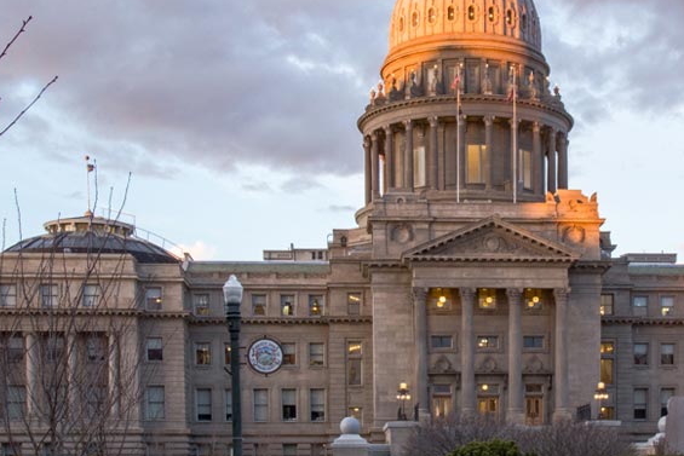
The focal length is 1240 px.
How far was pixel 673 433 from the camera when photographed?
47.5 m

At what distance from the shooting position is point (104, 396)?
86.5 feet

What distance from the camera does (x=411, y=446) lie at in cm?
5565

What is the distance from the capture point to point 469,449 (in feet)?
135

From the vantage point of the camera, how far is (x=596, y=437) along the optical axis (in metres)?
45.8

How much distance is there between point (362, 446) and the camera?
227 ft

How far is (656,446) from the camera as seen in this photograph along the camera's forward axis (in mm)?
53638
